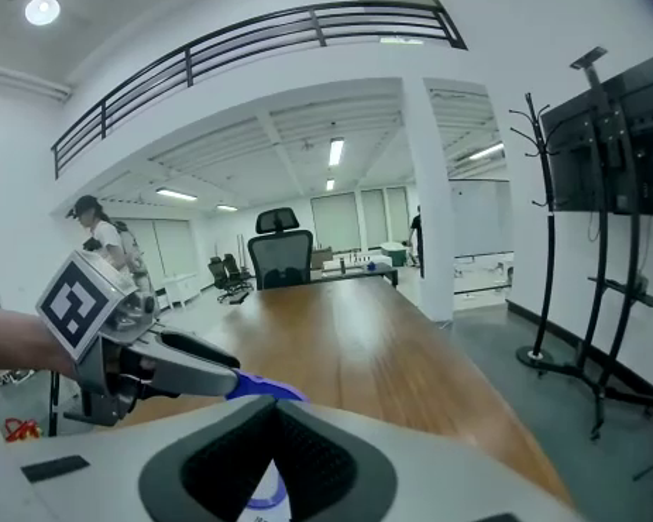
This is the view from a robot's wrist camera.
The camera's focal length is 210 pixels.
Query: Give me the depth of pixel x=236, y=409. Reply in plain English.
Result: Its depth is about 0.08 m.
Query: Distance from camera to pixel x=102, y=164: does it exceed 0.84 m? Reply YES or NO.
Result: YES
Query: At what distance from the camera does pixel x=153, y=206 appear? Reply in plain English.
Result: Maybe 4.30 m.
